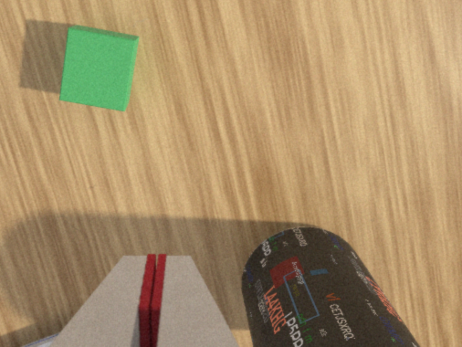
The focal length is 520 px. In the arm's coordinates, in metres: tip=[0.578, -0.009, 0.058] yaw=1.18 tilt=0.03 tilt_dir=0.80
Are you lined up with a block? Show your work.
Block: at (99, 68)
Spot straight below the gripper: (167, 151)
Error right in the image ≈ -0.029 m
Error up in the image ≈ 0.047 m
Image right, in the arm's axes = (cos(yaw), sin(yaw)) = (cos(1.18), sin(1.18)) = (0.381, 0.925)
Image up, in the arm's axes = (-sin(yaw), cos(yaw)) = (-0.925, 0.381)
Move = error right × image right + error up × image up = -0.029 × (0.381, 0.925) + 0.047 × (-0.925, 0.381) = (-0.055, -0.009) m
Target = tip + move = (0.578, -0.009) + (-0.055, -0.009) = (0.523, -0.018) m
Length of the move = √((-0.055)² + (-0.009)²) = 0.056 m
Lined up (within 0.02 m)? 0.056 ≥ 0.02, so no
